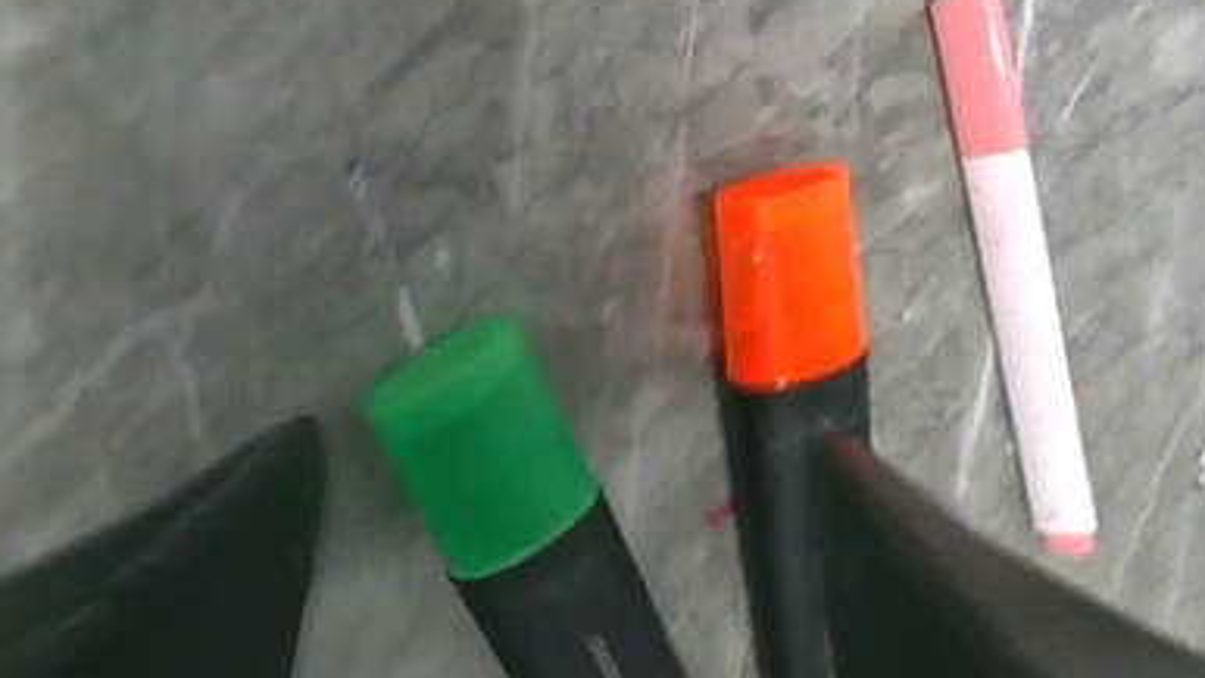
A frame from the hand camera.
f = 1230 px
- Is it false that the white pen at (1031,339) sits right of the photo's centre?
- no
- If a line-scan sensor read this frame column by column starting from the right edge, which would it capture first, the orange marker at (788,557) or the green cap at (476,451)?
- the orange marker
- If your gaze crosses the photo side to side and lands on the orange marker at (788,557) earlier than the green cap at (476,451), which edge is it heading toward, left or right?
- left
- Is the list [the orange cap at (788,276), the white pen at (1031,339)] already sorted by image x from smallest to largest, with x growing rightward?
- yes
